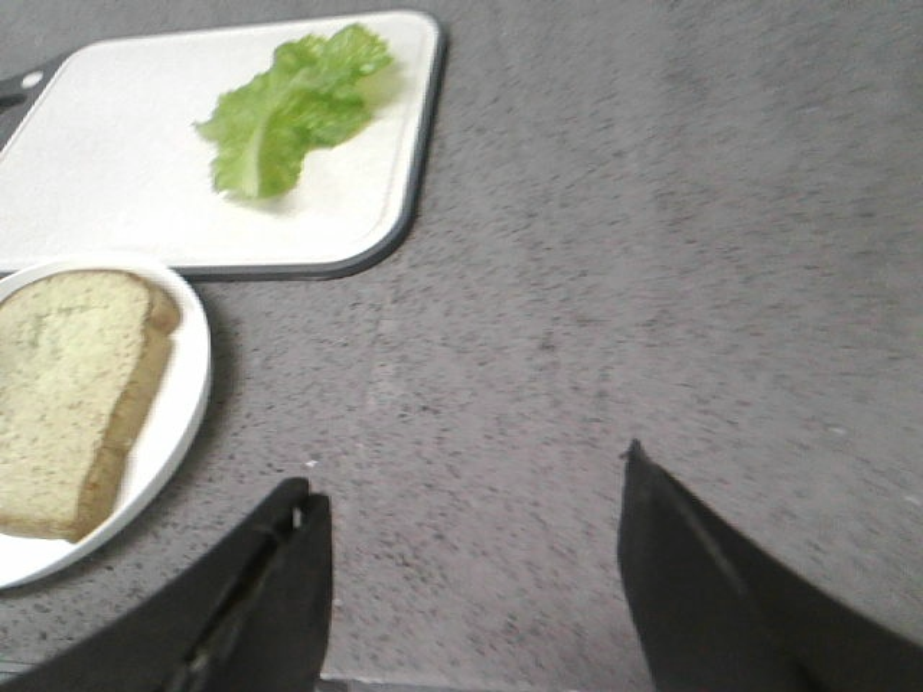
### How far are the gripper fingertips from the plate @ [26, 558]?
277mm

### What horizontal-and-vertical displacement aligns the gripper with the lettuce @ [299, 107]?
Left 103mm, up 45mm

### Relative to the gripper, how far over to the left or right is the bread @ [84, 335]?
Left 191mm

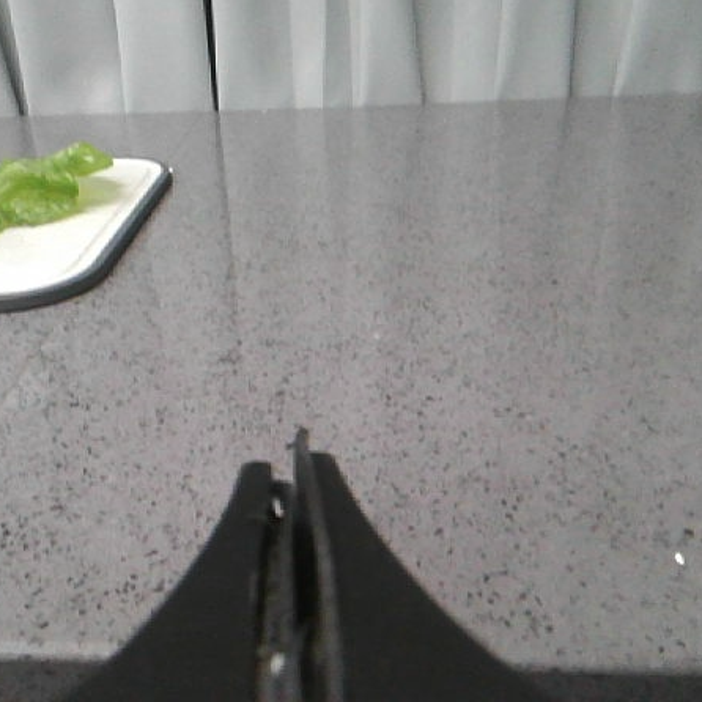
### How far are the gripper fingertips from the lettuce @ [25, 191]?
407mm

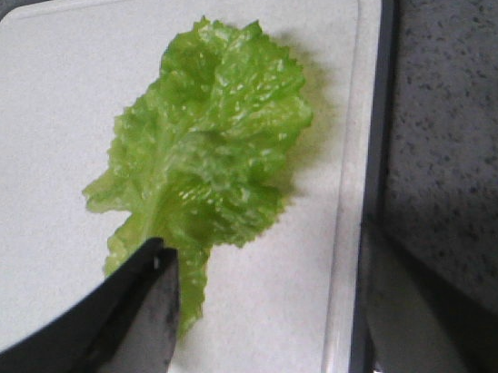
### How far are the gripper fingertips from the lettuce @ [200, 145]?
87mm

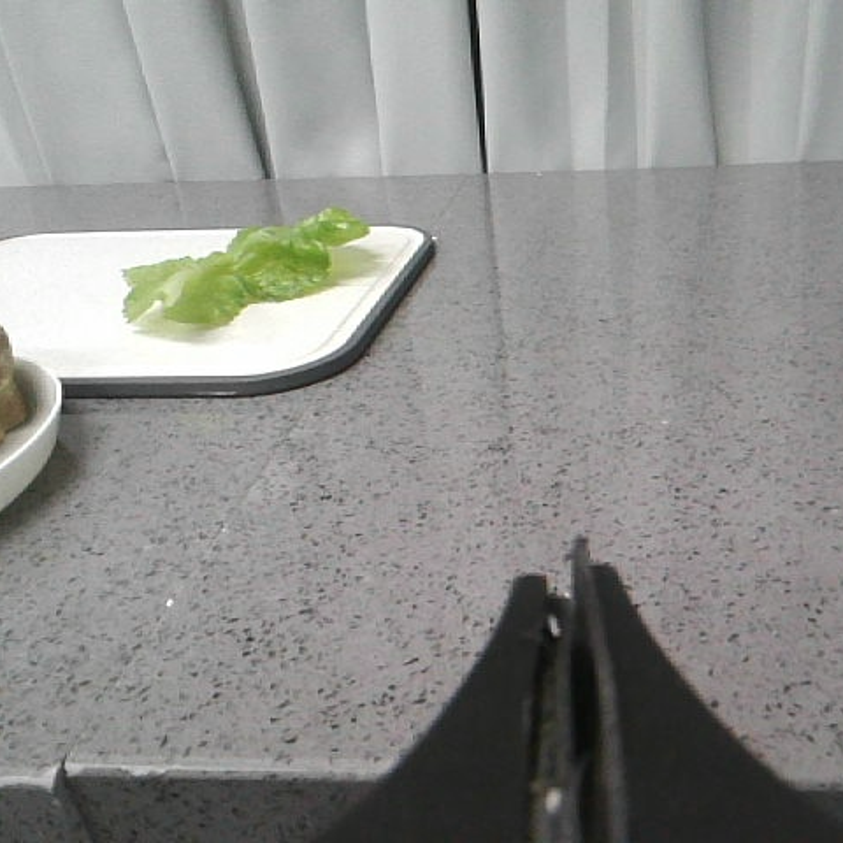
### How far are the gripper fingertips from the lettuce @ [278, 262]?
402mm

